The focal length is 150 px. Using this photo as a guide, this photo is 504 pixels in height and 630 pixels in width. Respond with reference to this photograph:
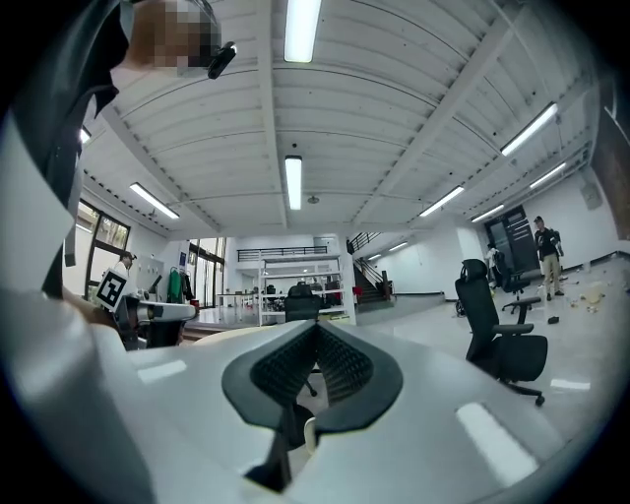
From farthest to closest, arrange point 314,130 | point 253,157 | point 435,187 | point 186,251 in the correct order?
point 186,251
point 435,187
point 253,157
point 314,130

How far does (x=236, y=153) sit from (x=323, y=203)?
197.5 cm

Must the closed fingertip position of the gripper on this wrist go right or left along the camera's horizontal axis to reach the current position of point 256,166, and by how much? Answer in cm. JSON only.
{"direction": "left", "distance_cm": 94.5}

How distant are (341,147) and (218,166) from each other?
183.0 cm

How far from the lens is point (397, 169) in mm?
2091

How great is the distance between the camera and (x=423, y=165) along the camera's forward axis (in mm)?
2086

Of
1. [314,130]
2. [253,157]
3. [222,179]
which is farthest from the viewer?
[222,179]

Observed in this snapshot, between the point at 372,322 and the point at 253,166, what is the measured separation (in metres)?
4.33

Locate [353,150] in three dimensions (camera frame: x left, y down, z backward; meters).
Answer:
(-0.490, -1.406, -1.862)

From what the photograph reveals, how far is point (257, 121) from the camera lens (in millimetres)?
1304

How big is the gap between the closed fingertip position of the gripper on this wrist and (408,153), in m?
2.57

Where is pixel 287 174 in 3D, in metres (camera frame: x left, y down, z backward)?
(0.405, -0.956, -1.779)

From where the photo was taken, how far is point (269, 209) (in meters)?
3.21

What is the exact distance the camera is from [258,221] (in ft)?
12.26

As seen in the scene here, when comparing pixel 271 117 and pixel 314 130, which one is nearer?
pixel 271 117

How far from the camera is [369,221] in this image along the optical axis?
168.82 inches

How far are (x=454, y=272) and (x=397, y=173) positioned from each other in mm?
3756

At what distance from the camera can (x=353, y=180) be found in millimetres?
2526

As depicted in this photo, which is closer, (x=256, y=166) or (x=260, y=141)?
(x=260, y=141)

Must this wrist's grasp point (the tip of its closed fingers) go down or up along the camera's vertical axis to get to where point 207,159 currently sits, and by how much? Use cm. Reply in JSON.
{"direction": "up", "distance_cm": 132.5}

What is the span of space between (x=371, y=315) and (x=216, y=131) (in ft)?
15.78

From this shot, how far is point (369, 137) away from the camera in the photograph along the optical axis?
1646mm

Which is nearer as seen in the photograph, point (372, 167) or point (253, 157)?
point (253, 157)

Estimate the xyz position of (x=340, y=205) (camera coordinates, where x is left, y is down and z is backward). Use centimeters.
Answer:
(-48.1, -101.3, -335.4)

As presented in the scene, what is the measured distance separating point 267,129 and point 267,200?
167.2cm

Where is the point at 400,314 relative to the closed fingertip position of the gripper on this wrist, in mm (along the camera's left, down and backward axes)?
(-2291, 1809, -3604)

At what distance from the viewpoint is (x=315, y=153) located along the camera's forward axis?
1.88 meters
